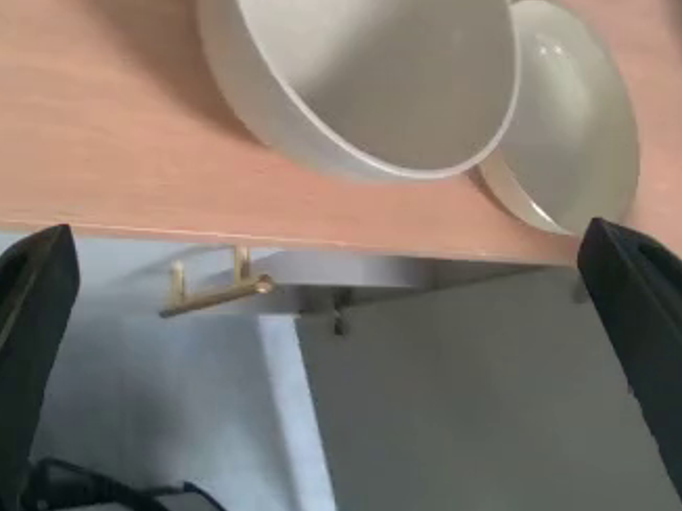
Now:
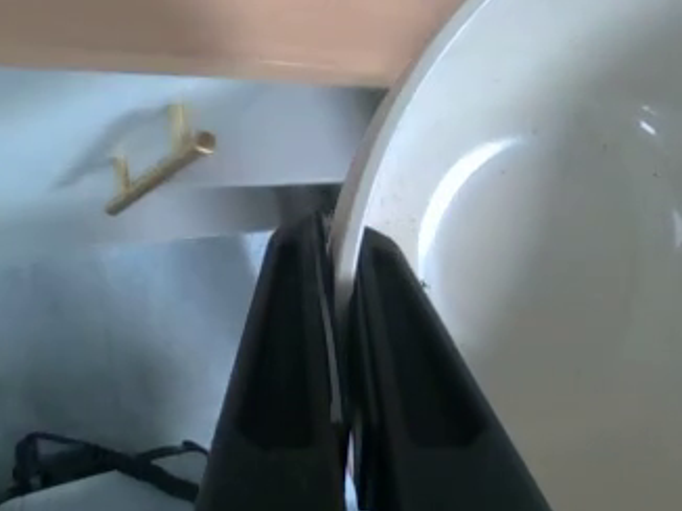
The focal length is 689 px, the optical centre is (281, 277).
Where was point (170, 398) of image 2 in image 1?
[178, 442]
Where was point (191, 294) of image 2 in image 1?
[209, 345]
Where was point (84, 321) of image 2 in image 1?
[107, 362]
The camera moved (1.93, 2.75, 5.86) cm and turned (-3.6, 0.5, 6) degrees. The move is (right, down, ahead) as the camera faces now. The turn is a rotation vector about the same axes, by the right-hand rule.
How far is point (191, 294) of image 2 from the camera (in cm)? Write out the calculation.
Same point in image 1: (209, 345)
Lens distortion: small
Corrected for the turn = (209, 345) rotated by (3.6, -0.5, -6) degrees = (208, 309)
Shift in x = 208 − 191 = 17 px
Pixels from centre = 208 − 281 = -73 px
Depth = (focal length × move right − pixels from centre × move ahead) ÷ shift = (689 × 1.93 − (-73) × 5.86) ÷ 17 = (1329.77 − (-427.78)) ÷ 17 = 1757.55 ÷ 17 = 103.4 cm
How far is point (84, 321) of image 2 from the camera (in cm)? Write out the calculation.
Same point in image 1: (107, 362)
Lens distortion: small
Corrected for the turn = (107, 362) rotated by (3.6, -0.5, -6) degrees = (109, 336)
Shift in x = 109 − 84 = 25 px
Pixels from centre = 109 − 281 = -172 px
Depth = (focal length × move right − pixels from centre × move ahead) ÷ shift = (689 × 1.93 − (-172) × 5.86) ÷ 25 = (1329.77 − (-1007.92)) ÷ 25 = 2337.69 ÷ 25 = 93.5 cm
